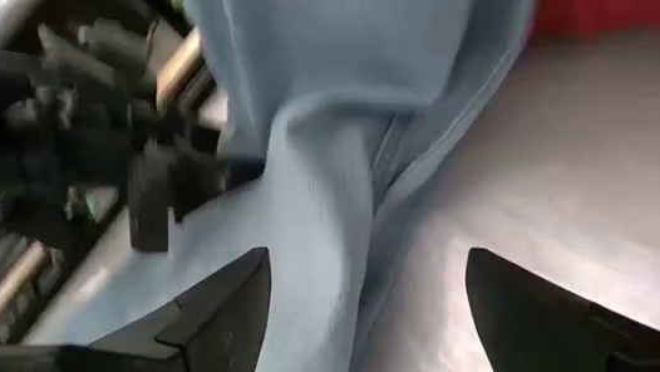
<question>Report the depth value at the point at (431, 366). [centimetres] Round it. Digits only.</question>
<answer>20</answer>
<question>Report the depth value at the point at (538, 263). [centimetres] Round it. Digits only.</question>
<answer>19</answer>
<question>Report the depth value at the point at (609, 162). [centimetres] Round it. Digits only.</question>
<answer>20</answer>
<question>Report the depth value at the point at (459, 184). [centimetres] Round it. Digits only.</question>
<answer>24</answer>
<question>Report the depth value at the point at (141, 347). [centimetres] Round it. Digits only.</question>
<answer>6</answer>
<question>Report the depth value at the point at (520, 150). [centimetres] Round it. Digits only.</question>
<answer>23</answer>
